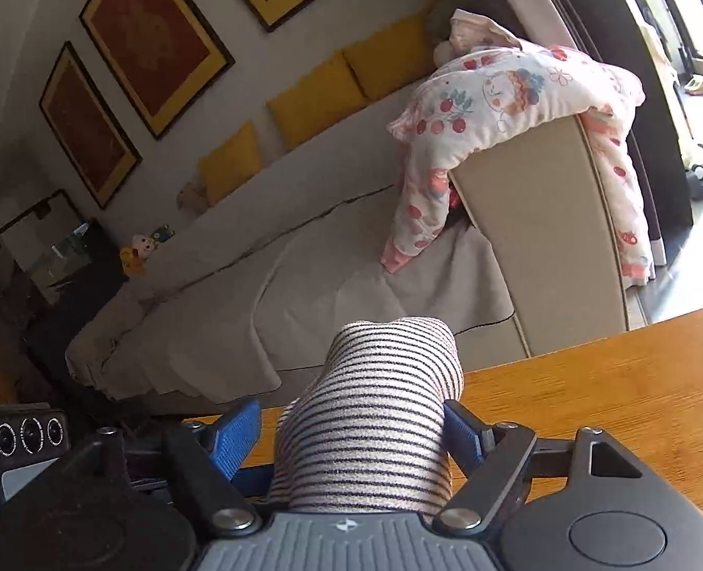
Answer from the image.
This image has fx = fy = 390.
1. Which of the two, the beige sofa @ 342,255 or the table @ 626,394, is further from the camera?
That would be the beige sofa.
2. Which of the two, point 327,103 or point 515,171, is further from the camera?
That would be point 327,103.
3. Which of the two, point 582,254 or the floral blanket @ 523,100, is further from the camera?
That would be point 582,254.
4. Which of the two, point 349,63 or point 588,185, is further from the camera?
That would be point 349,63.
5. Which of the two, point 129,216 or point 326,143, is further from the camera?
That would be point 129,216.
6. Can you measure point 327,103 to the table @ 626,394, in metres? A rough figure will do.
Roughly 1.41 m.
